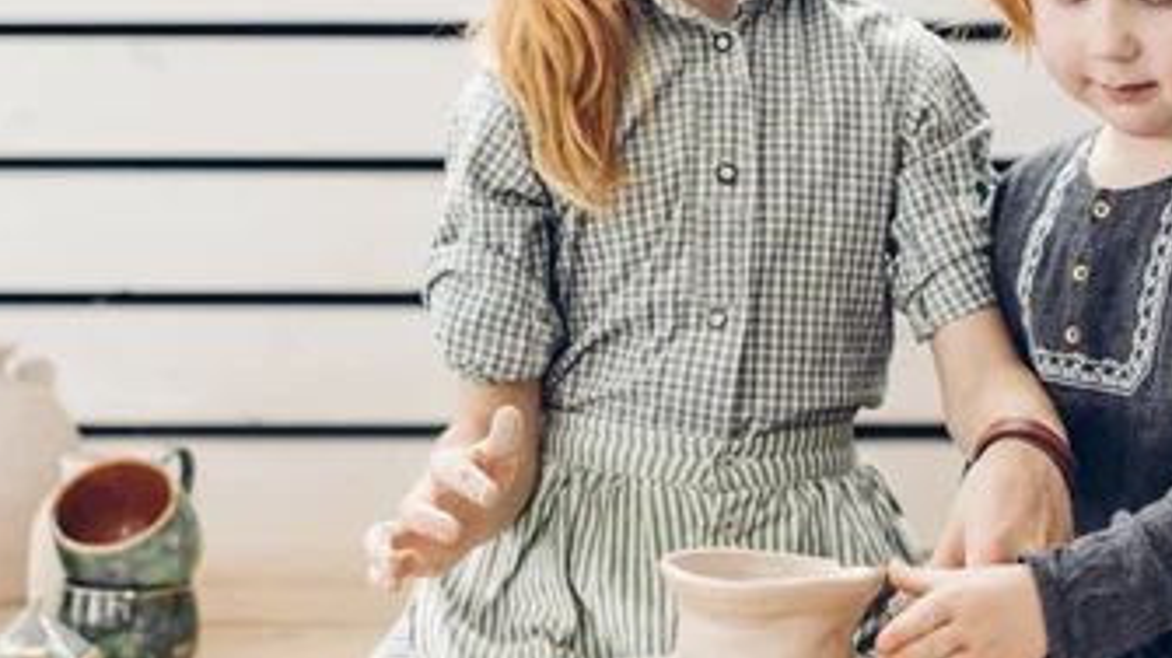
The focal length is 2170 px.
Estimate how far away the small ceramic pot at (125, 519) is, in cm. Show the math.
Endpoints: (48, 519), (199, 519)
True size: about 18.7 cm
Size in pixels = 199 - 48 = 151 px
Distance from the camera = focal length * true size / size in pixels = 2170 * 18.7 / 151 = 268.7 cm
